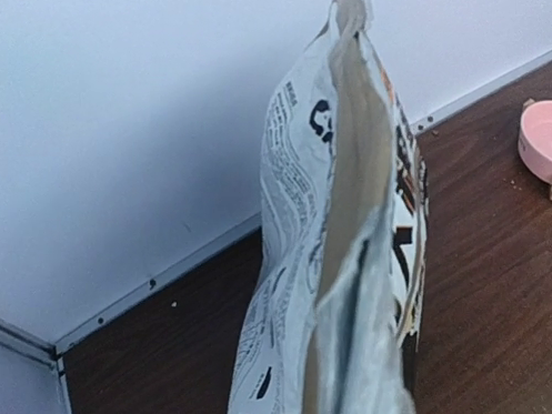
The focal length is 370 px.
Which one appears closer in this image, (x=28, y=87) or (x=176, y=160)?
(x=28, y=87)

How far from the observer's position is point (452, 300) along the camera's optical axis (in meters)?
0.34

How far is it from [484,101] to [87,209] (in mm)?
567

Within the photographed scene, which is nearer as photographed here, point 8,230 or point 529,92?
point 8,230

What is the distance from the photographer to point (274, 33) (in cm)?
35.9

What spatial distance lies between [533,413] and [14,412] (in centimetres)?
59.0

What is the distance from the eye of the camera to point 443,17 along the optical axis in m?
0.42

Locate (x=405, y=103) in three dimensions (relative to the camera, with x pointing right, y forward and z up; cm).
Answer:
(18.1, 49.3, 14.8)

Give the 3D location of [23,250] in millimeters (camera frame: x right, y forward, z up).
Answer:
(-301, 376, -45)

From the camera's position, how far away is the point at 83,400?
1.303 feet

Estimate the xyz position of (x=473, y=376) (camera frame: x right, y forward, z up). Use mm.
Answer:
(184, 289, -156)

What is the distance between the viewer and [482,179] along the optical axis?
0.42 m

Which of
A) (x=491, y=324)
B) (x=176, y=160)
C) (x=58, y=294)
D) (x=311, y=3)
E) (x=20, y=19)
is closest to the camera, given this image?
(x=20, y=19)

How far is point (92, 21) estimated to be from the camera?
0.28m

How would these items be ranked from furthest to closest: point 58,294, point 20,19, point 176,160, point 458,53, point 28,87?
point 458,53, point 58,294, point 176,160, point 28,87, point 20,19

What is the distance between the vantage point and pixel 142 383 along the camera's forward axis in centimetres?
39.0

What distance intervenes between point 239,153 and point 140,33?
18.3cm

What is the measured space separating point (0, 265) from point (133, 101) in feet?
0.86

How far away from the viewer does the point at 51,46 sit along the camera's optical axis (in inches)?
10.64

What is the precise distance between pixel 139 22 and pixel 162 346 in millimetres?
351

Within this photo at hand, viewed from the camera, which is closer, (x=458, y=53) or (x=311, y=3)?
(x=311, y=3)

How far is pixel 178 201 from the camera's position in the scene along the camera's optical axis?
440 millimetres

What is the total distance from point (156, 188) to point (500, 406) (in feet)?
1.40
